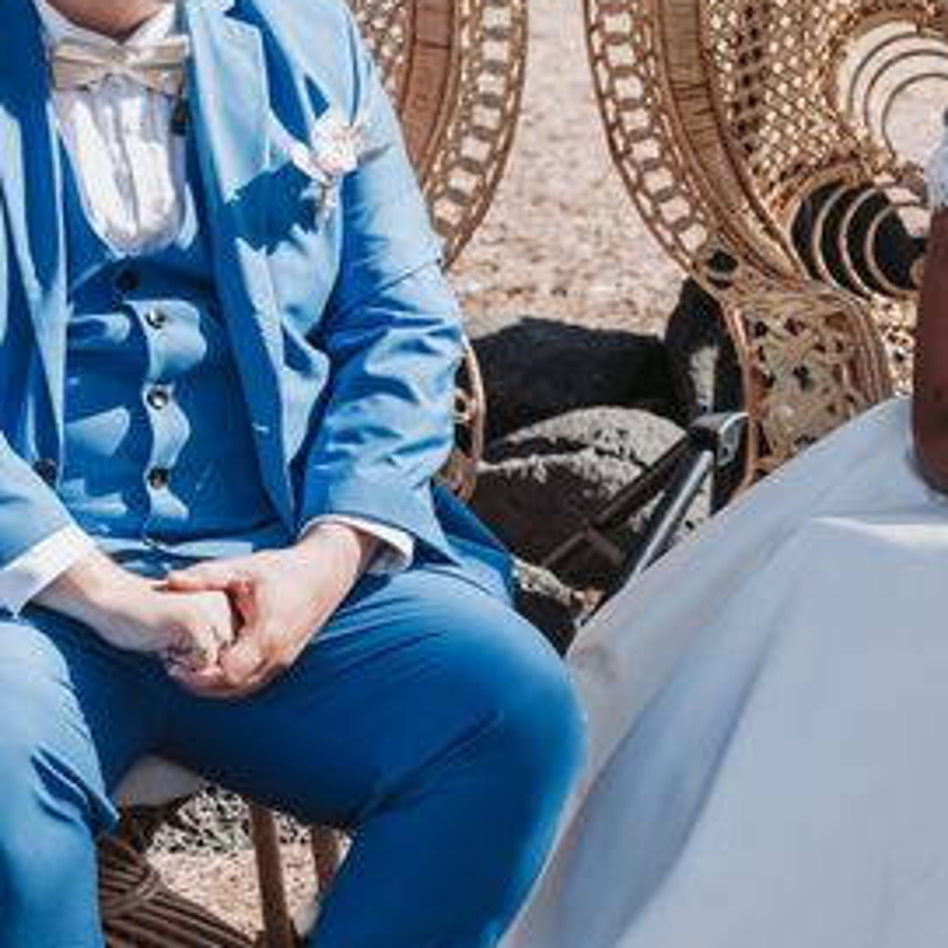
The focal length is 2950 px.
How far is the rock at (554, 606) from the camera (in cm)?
463.7
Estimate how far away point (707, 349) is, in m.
5.684
